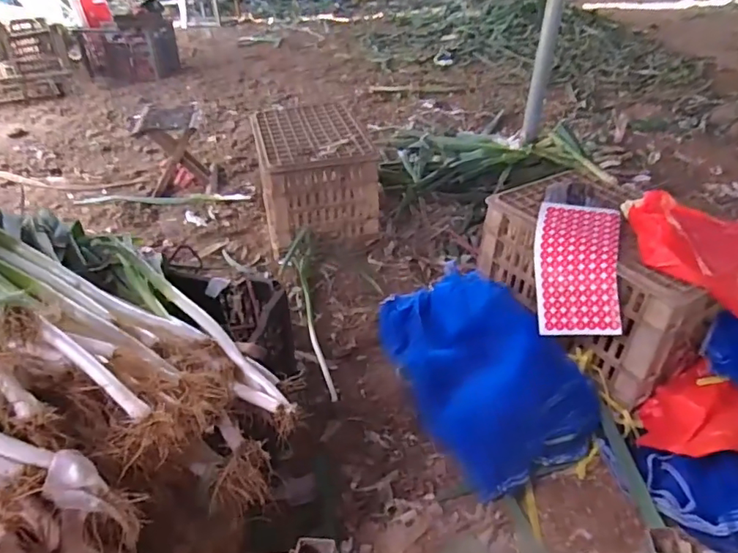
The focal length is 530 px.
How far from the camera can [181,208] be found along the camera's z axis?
5.980 ft

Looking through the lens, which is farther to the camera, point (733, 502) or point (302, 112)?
point (302, 112)

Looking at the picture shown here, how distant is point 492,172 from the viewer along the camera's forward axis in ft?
6.22

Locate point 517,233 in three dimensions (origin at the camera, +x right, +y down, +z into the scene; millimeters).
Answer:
(340, -98, 1216)

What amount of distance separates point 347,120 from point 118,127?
1.34 meters

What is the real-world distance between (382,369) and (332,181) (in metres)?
0.59

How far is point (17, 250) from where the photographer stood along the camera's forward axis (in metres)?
0.85

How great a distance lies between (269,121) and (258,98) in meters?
1.08

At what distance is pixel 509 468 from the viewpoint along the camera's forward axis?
966 mm

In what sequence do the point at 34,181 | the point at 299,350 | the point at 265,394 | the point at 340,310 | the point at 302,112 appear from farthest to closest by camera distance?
1. the point at 34,181
2. the point at 302,112
3. the point at 340,310
4. the point at 299,350
5. the point at 265,394

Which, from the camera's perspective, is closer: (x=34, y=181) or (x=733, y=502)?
(x=733, y=502)

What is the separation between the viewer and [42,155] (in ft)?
7.17

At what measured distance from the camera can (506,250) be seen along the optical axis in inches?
49.63

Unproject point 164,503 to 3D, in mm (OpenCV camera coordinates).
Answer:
(-259, 288, 666)

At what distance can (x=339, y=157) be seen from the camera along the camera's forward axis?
145.7cm

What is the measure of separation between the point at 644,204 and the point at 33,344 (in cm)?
115.0

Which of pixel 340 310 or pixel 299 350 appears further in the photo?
pixel 340 310

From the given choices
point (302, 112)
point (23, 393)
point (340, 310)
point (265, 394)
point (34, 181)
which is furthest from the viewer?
point (34, 181)

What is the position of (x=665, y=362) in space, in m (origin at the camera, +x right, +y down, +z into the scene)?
(0.586, 0.170, 1.051)

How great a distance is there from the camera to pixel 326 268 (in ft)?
5.00

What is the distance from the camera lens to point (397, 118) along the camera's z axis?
2.52 m

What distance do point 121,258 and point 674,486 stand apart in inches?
42.47

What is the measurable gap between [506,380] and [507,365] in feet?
0.10
